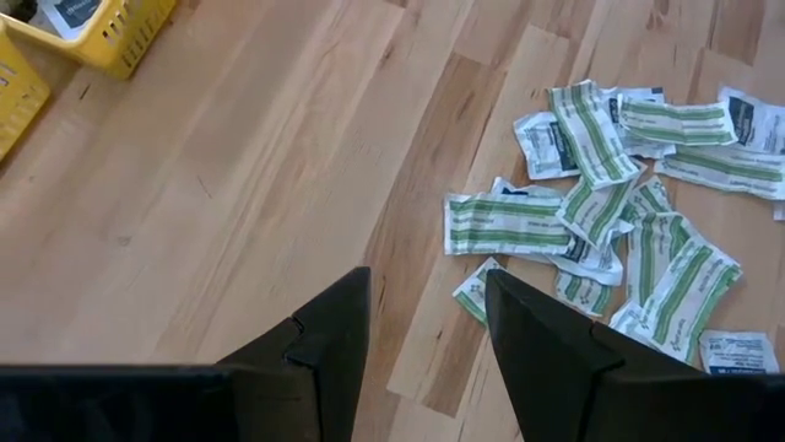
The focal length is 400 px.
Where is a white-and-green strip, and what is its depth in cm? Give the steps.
Pixel: (702, 274)
Endpoints: (659, 281), (711, 312)
Size in pixels = √((711 - 659)² + (312 - 281)²) = 61 px
Physical size ≈ 3.6 cm
Depth = focal length × physical size / size in pixels = 400 × 3.6 / 61 = 23.6 cm
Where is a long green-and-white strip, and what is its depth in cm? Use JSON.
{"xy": [666, 123], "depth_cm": 28.5}
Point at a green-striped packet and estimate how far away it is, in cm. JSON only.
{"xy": [606, 166], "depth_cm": 26.5}
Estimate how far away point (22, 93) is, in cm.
23.3
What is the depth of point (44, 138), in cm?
25.0
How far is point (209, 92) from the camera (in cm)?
26.7
